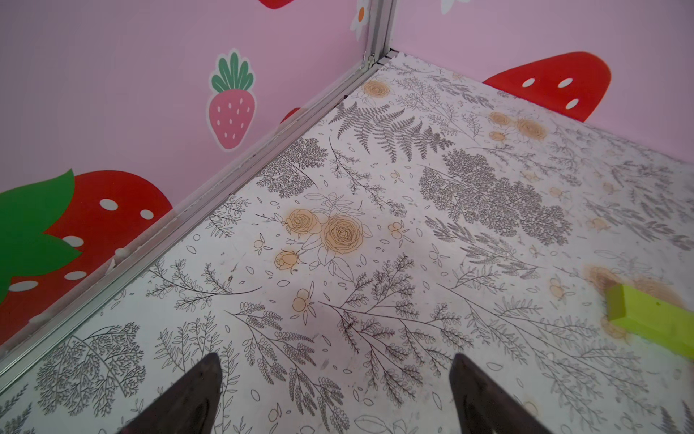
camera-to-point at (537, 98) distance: 0.370 m.
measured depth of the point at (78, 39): 0.160 m.
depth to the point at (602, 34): 0.296 m.
